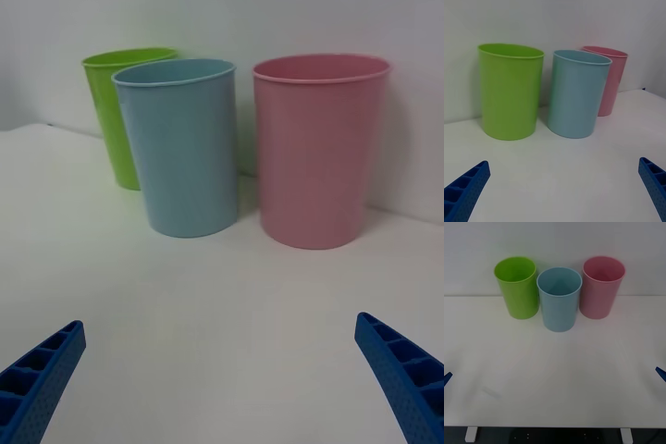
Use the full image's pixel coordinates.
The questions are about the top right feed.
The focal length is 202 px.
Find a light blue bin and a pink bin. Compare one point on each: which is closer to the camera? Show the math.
Light blue bin: pixel (578, 93), depth ≈ 49.4 cm
Pink bin: pixel (612, 78), depth ≈ 63.3 cm
Comparison: 49.4 < 63.3
Closer: light blue bin
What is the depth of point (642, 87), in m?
1.065
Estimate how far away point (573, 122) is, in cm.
53.1
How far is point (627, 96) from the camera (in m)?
0.927
